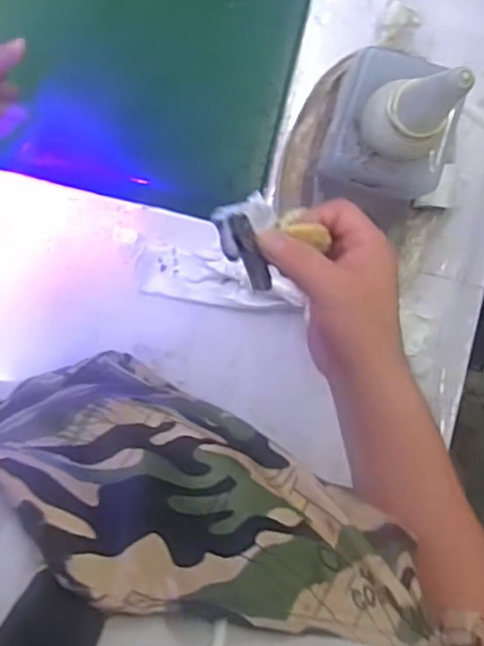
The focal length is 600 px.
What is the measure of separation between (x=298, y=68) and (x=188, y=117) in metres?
0.198

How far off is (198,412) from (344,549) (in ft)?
0.384

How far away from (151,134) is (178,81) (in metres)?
0.080

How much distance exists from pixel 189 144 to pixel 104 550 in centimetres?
65.9

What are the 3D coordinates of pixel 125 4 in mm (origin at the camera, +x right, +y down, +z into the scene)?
(-146, -398, 701)

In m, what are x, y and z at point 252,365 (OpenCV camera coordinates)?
(0.009, 0.043, 0.673)

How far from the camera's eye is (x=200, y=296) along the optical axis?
65.7 centimetres

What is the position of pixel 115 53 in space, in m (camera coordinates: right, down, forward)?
(-0.163, -0.346, 0.727)

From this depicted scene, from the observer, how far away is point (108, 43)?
71.8 centimetres

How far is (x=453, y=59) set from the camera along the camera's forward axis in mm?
642

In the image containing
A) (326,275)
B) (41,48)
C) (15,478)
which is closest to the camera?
(15,478)

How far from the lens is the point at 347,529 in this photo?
1.130 feet

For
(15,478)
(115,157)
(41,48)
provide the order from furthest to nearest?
(115,157) > (41,48) > (15,478)

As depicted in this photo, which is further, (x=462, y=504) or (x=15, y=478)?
(x=462, y=504)

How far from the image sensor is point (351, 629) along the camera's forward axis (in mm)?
269

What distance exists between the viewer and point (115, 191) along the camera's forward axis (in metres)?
0.805

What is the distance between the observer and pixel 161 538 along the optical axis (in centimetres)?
25.7

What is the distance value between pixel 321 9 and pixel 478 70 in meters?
0.184

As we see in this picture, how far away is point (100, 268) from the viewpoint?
65.7 cm

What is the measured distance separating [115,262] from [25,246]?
103mm

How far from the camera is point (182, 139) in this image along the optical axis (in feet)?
2.621

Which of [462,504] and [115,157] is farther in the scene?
[115,157]

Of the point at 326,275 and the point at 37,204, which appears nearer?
the point at 326,275
